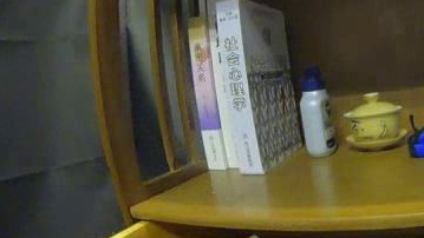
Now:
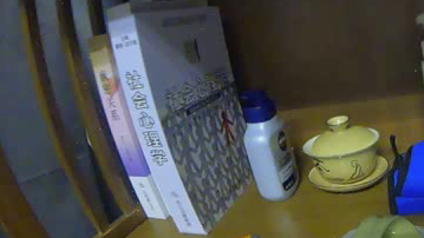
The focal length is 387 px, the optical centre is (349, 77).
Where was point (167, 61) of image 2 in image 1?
[253, 36]
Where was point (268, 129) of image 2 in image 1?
[319, 96]
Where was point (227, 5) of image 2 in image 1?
[287, 10]
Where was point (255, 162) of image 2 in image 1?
[307, 122]
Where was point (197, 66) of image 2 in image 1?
[269, 48]
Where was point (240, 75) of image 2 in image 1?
[294, 64]
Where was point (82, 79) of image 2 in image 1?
[182, 48]
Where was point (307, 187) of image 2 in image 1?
[345, 147]
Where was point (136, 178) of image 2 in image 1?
[208, 132]
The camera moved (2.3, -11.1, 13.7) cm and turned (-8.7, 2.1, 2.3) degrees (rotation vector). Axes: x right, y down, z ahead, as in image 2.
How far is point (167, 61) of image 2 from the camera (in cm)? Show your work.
In image 1: (253, 36)
Lens distortion: too large to triangulate
Depth ~ 33.2 cm
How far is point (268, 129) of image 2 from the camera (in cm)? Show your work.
In image 1: (319, 96)
Lens distortion: too large to triangulate
Depth ~ 38.5 cm
